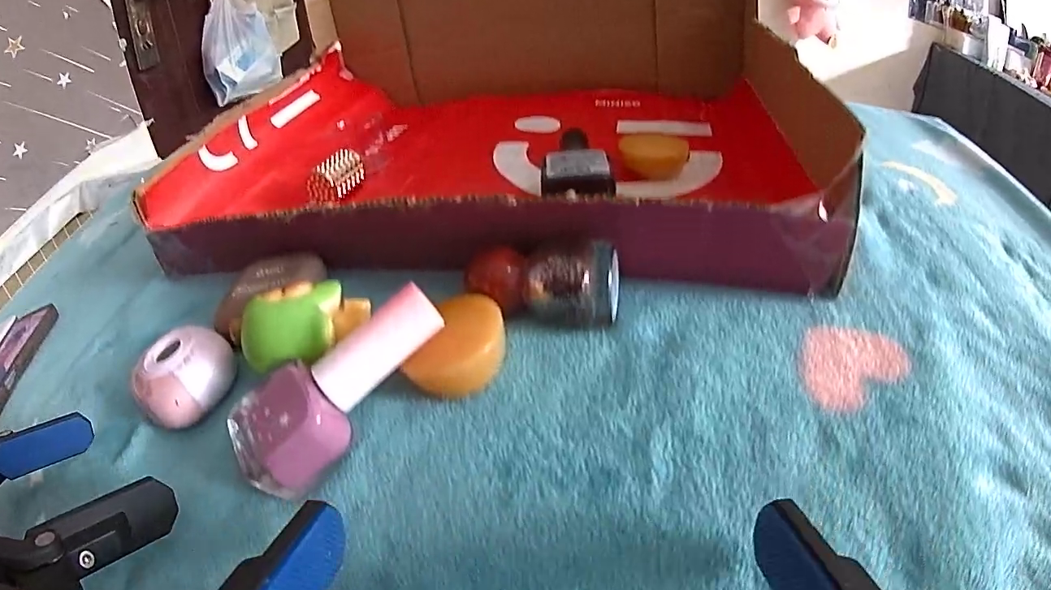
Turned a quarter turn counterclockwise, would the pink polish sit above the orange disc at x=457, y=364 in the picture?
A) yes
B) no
B

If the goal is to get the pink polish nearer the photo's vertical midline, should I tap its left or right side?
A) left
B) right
A

